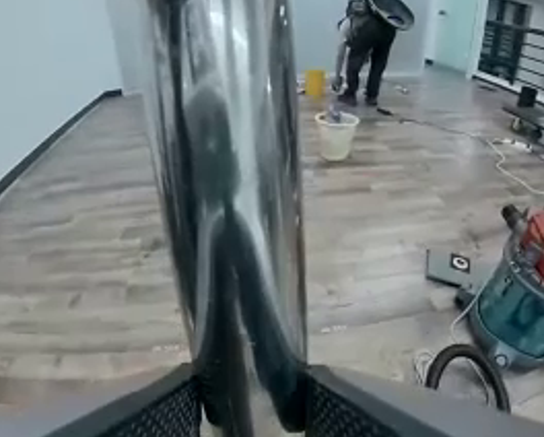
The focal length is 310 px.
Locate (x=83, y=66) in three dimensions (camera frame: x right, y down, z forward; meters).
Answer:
(-2.108, -1.713, 2.992)

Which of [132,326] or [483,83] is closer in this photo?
[132,326]

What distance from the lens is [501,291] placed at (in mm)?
785

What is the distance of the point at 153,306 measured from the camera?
42.62 inches

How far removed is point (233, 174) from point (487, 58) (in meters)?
6.241

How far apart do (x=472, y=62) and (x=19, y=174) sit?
6.079 metres

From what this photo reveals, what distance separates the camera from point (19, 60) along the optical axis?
1945mm

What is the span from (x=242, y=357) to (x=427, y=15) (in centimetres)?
523.1

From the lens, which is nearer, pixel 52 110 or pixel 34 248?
pixel 34 248

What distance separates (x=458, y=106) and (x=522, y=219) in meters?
2.855

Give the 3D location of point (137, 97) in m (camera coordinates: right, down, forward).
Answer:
(-1.701, -1.534, 3.633)

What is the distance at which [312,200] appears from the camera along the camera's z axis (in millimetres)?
1611

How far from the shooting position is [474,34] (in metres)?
4.033

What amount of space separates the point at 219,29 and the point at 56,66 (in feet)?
11.465

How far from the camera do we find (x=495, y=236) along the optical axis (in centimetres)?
133.9

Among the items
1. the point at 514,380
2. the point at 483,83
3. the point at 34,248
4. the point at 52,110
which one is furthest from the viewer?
the point at 483,83

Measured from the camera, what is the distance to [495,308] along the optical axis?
826 millimetres

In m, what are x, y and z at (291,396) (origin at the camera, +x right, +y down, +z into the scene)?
(0.006, 0.056, 0.091)

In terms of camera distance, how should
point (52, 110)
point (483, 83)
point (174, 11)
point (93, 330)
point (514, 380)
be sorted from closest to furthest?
1. point (174, 11)
2. point (514, 380)
3. point (93, 330)
4. point (52, 110)
5. point (483, 83)

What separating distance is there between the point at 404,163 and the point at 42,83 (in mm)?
3053

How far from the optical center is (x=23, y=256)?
1.288m

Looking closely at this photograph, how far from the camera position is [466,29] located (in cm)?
413.1

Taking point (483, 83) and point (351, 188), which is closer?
point (351, 188)
